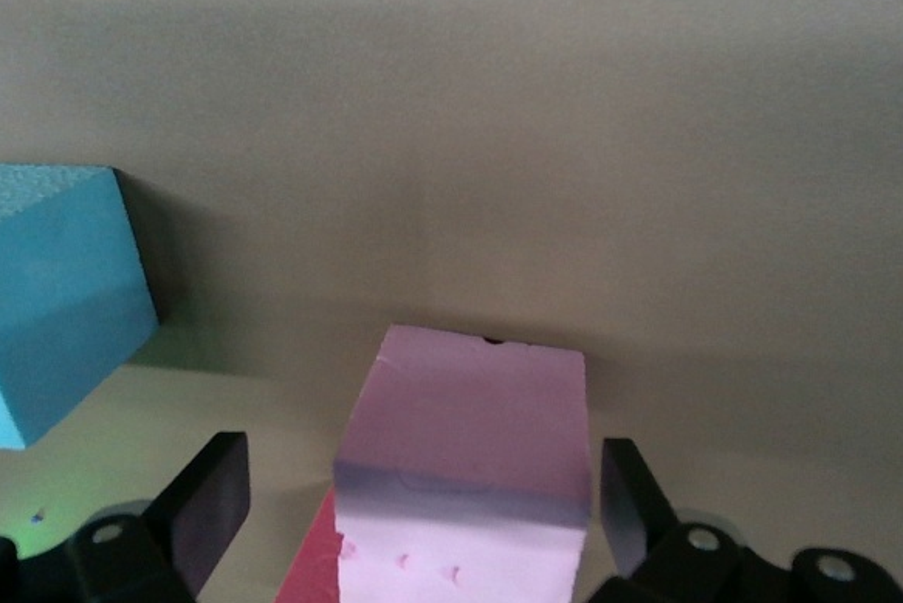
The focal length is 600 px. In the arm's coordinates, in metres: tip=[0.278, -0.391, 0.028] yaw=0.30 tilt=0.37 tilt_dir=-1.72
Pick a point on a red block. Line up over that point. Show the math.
Red block: at (313, 568)
Going straight down, the gripper lands at: (425, 467)
Error right in the image ~ -0.041 m
Error up in the image ~ -0.053 m
Image right, in the arm's axes = (cos(yaw), sin(yaw)) = (cos(0.30), sin(0.30)) = (0.955, 0.296)
Image up, in the arm's axes = (-sin(yaw), cos(yaw)) = (-0.296, 0.955)
Move = error right * image right + error up * image up = -0.041 * (0.955, 0.296) + (-0.053) * (-0.296, 0.955) = (-0.023, -0.063) m
Target = tip + move = (0.278, -0.391) + (-0.023, -0.063) = (0.255, -0.454) m
Distance to move = sqrt((-0.023)**2 + (-0.063)**2) = 0.067 m
Lined up before moving (within 0.02 m)? 0.067 >= 0.02, so no
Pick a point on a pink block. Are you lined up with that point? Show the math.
Pink block: at (468, 468)
Going straight down, the gripper lands at: (425, 467)
Error right in the image ~ 0.015 m
Error up in the image ~ 0.018 m
Image right, in the arm's axes = (cos(yaw), sin(yaw)) = (cos(0.30), sin(0.30)) = (0.955, 0.296)
Image up, in the arm's axes = (-sin(yaw), cos(yaw)) = (-0.296, 0.955)
Move = error right * image right + error up * image up = 0.015 * (0.955, 0.296) + 0.018 * (-0.296, 0.955) = (0.009, 0.022) m
Target = tip + move = (0.278, -0.391) + (0.009, 0.022) = (0.287, -0.369) m
Distance to move = sqrt(0.009**2 + 0.022**2) = 0.024 m
Lined up (within 0.02 m)? 0.024 >= 0.02, so no
